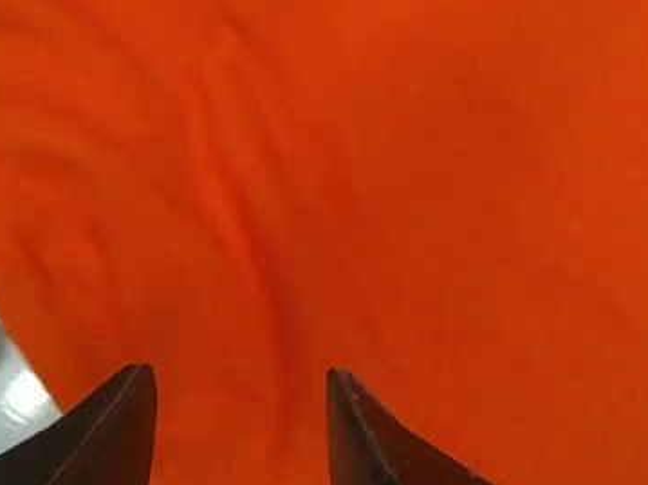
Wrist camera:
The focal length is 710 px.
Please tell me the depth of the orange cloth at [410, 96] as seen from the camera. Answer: Roughly 257 millimetres
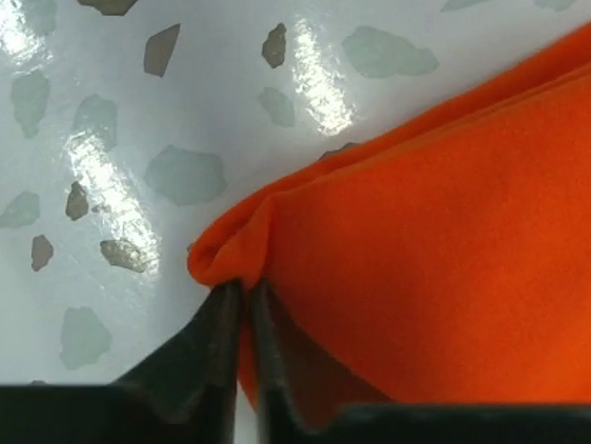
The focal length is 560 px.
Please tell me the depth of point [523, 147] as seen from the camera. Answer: Roughly 137 millimetres
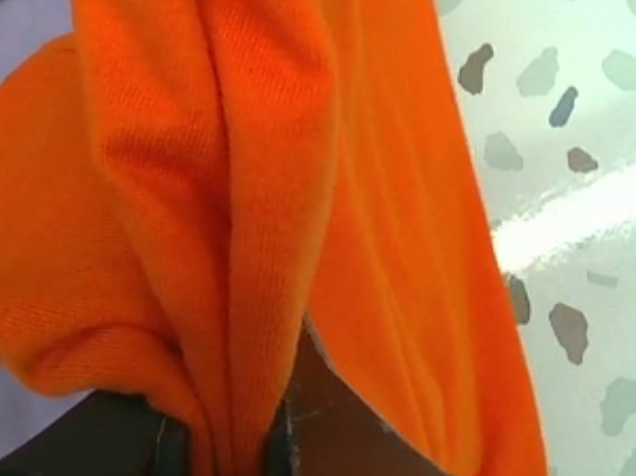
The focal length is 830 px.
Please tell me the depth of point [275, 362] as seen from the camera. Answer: Roughly 87 millimetres
